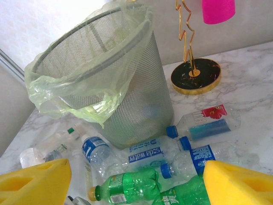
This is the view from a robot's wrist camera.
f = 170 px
The approach depth from the fingertips to the red-and-blue labelled bottle at [209, 123] is about 10.1 inches.
The gripper's remaining advance to be level with the green bottle at [128, 186] is 6.6 inches.
To line the gripper up with the pale green liner at [63, 81], it should move 4.0 inches to the left and 0.2 inches up.
I need to move sideways to line up with the green bottle at [128, 186], and the move is 0.8 inches to the left.
